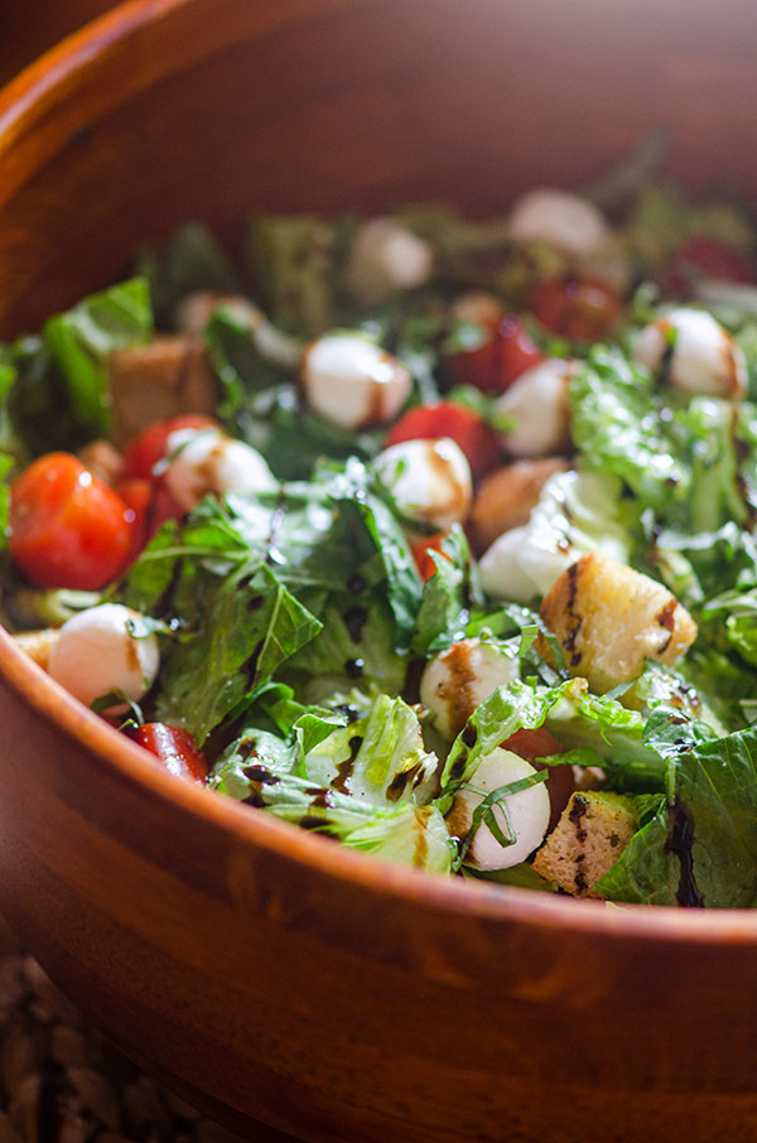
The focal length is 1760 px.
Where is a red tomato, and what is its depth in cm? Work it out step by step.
Location: (67, 525)
Endpoints: (33, 463), (101, 587)
Size in pixels = √((101 − 33)² + (587 − 463)²) = 141 px
Physical size ≈ 2.8 cm
Distance from the camera = focal length × physical size / size in pixels = 1760 × 2.8 / 141 = 35.0 cm
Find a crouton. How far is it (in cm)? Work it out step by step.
Location: (613, 622)
Endpoints: (543, 602), (692, 642)
Size in pixels = √((692 − 543)² + (642 − 602)²) = 154 px
Physical size ≈ 2.7 cm
Distance from the camera = focal length × physical size / size in pixels = 1760 × 2.7 / 154 = 30.9 cm
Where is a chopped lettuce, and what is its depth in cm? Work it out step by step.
Location: (95, 347)
Endpoints: (72, 419), (124, 281)
Size in pixels = √((124 − 72)² + (419 − 281)²) = 147 px
Physical size ≈ 3.2 cm
Distance from the camera = focal length × physical size / size in pixels = 1760 × 3.2 / 147 = 38.3 cm
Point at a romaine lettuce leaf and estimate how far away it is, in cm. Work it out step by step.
Location: (565, 727)
Endpoints: (467, 724), (661, 757)
Size in pixels = √((661 − 467)² + (757 − 724)²) = 197 px
Physical size ≈ 3.3 cm
Distance from the camera = focal length × physical size / size in pixels = 1760 × 3.3 / 197 = 29.5 cm
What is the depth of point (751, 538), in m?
0.345
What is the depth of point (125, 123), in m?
0.390
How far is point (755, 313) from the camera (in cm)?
41.6
